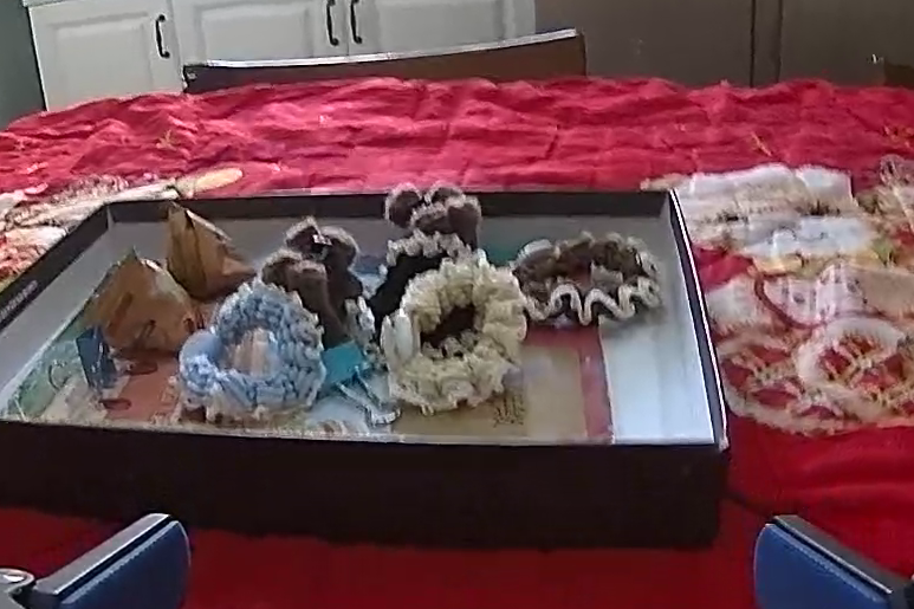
the cream scrunchie at (458, 370) aperture needed (centimetres) = 5.8
the cream scrunchie at (458, 370) camera distance (centimetres) = 33.6
shallower of the light blue crocheted scrunchie at (215, 387) and the shallow black box at (648, 488) = shallow black box
